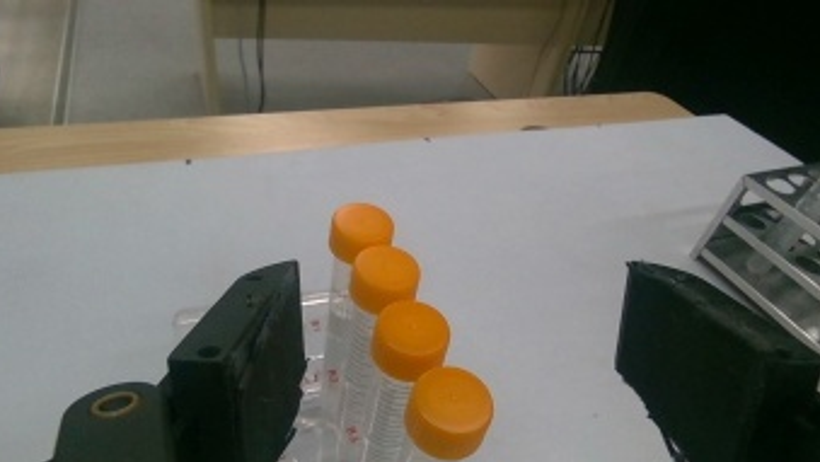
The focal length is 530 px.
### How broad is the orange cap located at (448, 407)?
approximately 1.9cm

